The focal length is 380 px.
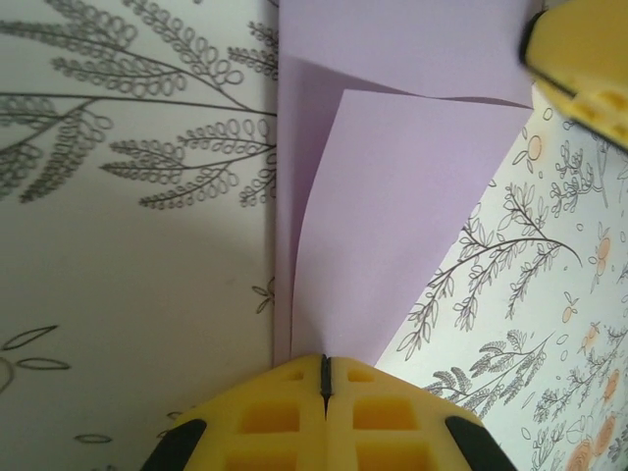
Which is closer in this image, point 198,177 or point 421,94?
point 198,177

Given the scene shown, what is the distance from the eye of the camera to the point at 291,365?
8.4cm

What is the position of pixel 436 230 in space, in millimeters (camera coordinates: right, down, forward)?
(35, -2, 111)

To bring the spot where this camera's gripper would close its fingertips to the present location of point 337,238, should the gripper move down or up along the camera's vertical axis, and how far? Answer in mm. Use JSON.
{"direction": "up", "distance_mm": 34}

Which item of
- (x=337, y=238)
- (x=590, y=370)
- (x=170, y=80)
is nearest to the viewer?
(x=170, y=80)

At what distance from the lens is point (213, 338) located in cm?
7.7

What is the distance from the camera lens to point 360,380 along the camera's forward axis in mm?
79

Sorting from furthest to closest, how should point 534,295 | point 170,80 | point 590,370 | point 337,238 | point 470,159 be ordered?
point 590,370 → point 534,295 → point 470,159 → point 337,238 → point 170,80

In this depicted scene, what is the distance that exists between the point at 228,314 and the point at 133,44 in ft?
0.168

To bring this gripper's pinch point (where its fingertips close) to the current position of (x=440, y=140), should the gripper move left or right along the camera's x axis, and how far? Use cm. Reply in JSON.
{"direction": "right", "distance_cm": 3.2}

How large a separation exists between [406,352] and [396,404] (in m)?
0.045

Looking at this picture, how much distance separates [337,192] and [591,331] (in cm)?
18.9

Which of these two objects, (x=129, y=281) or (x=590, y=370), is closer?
(x=129, y=281)

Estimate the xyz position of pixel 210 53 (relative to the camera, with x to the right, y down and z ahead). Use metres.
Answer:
(-0.019, -0.032, 0.067)

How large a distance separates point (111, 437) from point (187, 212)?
4.3 cm

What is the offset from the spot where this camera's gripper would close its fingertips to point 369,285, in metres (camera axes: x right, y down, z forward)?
(0.012, -0.022, 0.005)

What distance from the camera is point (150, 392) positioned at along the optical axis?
7.2 centimetres

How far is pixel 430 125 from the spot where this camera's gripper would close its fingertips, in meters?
0.071

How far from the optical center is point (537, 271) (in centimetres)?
15.3

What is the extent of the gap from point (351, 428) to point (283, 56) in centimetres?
6.9

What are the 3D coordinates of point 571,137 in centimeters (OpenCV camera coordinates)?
(10.1, -3.9, 15.1)

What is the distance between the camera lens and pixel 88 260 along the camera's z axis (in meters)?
0.062

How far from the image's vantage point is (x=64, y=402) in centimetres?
6.4

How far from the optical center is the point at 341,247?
9.1cm

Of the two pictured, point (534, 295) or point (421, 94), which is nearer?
point (421, 94)

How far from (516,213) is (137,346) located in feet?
0.418

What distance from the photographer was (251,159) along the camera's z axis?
0.075m
